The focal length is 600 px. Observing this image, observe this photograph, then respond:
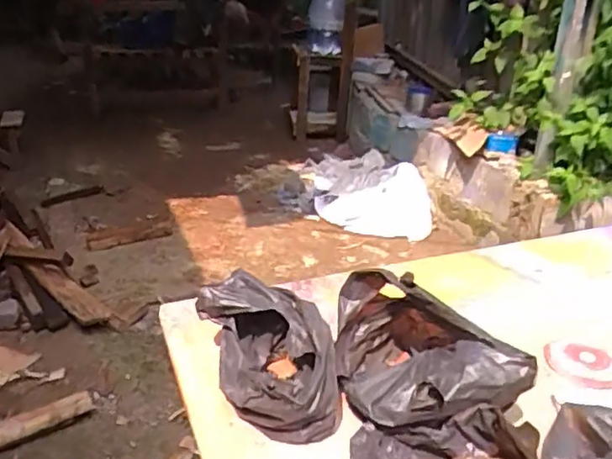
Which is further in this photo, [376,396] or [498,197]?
[498,197]

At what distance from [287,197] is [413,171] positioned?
0.628 meters

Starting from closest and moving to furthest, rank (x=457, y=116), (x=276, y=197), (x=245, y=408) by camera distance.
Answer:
(x=245, y=408)
(x=457, y=116)
(x=276, y=197)

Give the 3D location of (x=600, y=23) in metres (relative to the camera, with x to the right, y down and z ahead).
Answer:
(1.081, -0.757, 2.185)

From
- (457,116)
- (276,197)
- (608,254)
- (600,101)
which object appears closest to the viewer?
(608,254)

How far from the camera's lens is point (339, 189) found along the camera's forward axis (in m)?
2.921

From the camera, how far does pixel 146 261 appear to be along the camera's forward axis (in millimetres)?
2390

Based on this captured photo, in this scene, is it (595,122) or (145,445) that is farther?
(595,122)

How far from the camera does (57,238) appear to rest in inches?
100.53

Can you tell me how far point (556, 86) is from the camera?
2.361m

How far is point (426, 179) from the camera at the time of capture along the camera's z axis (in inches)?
112.46

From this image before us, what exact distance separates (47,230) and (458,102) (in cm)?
187.9

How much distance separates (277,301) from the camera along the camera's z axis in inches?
26.43

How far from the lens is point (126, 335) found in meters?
1.897

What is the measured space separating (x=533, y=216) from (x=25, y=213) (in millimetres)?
2128

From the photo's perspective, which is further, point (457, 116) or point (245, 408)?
point (457, 116)

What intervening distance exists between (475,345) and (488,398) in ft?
0.165

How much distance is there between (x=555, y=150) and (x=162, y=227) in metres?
1.596

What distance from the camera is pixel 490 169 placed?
8.332ft

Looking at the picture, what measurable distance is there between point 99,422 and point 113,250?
992 mm

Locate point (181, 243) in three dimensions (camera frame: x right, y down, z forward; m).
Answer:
(-0.506, 0.056, 2.415)

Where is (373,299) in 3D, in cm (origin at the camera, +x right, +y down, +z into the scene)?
(7.8, 8.1, 68.5)

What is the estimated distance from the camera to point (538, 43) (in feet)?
8.266
